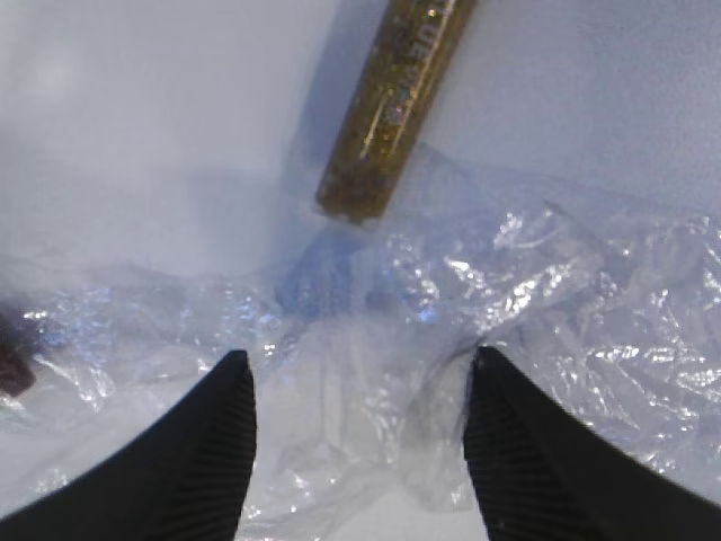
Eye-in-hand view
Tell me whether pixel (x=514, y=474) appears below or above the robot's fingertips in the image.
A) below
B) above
A
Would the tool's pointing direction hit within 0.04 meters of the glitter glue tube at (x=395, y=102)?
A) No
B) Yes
A
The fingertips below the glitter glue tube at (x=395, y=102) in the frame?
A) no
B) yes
B
